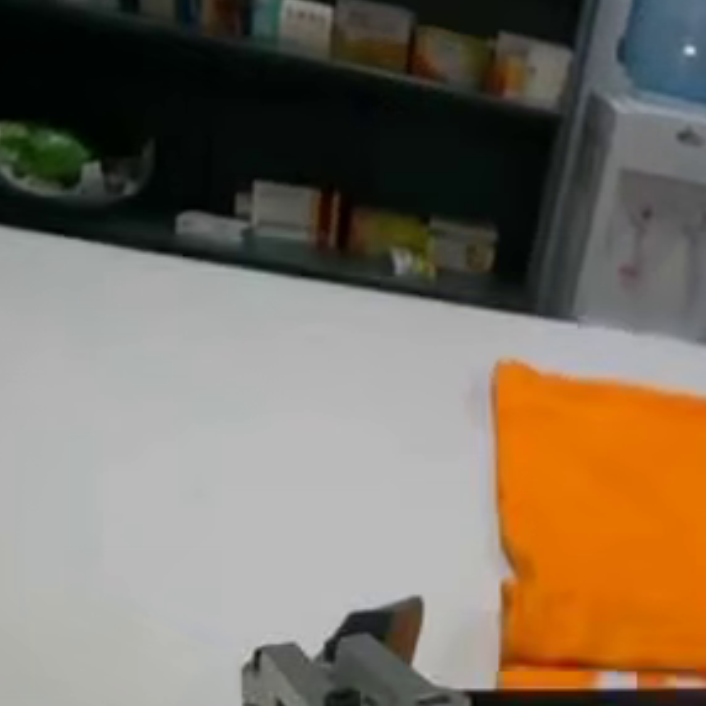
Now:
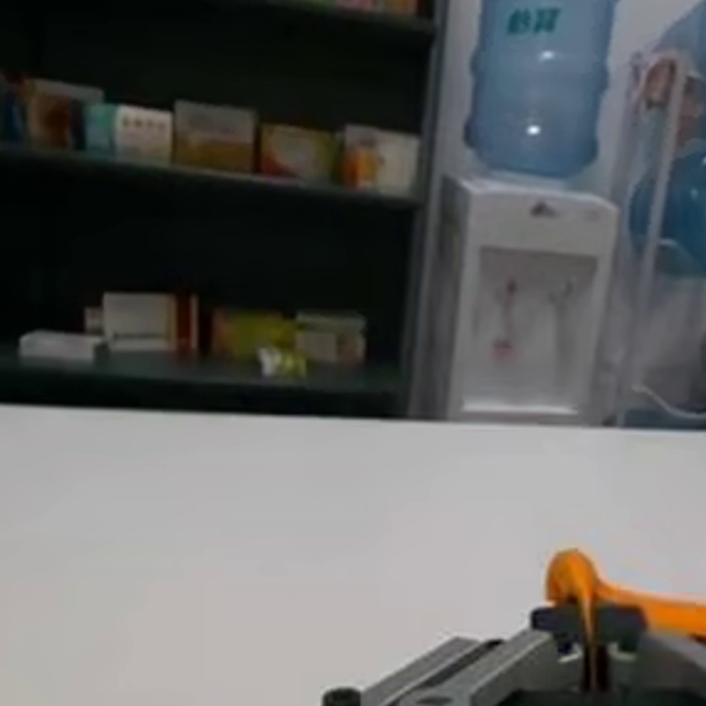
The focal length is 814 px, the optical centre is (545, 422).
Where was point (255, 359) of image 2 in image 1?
[388, 259]
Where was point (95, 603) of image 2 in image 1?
[235, 431]
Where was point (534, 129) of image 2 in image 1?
[690, 50]
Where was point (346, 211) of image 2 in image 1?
[490, 119]
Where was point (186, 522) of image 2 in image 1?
[319, 375]
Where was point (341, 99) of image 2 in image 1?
[498, 6]
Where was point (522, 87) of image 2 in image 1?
[683, 4]
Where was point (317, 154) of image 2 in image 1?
[468, 59]
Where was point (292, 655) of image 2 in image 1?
[405, 501]
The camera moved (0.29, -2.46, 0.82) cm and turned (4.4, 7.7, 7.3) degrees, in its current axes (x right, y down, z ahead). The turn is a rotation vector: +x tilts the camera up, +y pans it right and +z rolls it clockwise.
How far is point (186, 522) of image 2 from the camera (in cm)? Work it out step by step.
Same point in image 1: (319, 375)
Lens distortion: small
Without the rotation = (319, 375) rotated by (-4.4, -7.7, -7.3) degrees = (196, 474)
Parallax in y = 474 - 522 = -48 px
Pixels from centre = 474 - 422 = 52 px
Depth = (focal length * move down - pixels from centre * move ahead) / parallax = (814 * (-2.46) - 52 * 0.82) / (-48) = (-2002.44 - 42.64) / (-48) = -2045.08 / (-48) = 42.6 cm
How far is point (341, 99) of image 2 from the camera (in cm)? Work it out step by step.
Same point in image 1: (498, 6)
Lens distortion: small
Without the rotation = (498, 6) rotated by (-4.4, -7.7, -7.3) degrees = (342, 90)
Parallax in y = 90 - 99 = -9 px, too small to triangulate
Depth: about 169.9 cm
